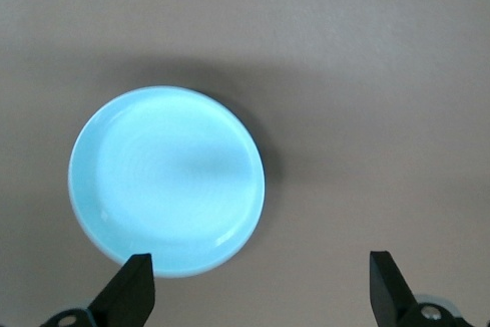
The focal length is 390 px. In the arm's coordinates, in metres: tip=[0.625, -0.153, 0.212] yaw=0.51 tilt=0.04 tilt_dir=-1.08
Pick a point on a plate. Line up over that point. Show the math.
Plate: at (167, 174)
Spot straight below the gripper: (274, 145)
Gap right in the image ≈ -0.106 m
Gap up in the image ≈ -0.027 m
Image right, in the arm's axes = (cos(yaw), sin(yaw)) = (cos(0.51), sin(0.51)) = (0.873, 0.488)
Image up, in the arm's axes = (-sin(yaw), cos(yaw)) = (-0.488, 0.873)
Move = gap right × image right + gap up × image up = -0.106 × (0.873, 0.488) + (-0.027) × (-0.488, 0.873) = (-0.079, -0.075) m
Target = tip + move = (0.625, -0.153) + (-0.079, -0.075) = (0.546, -0.228) m
Length of the move = √((-0.079)² + (-0.075)²) = 0.109 m
Lined up already (within 0.02 m)? 0.109 ≥ 0.02, so no
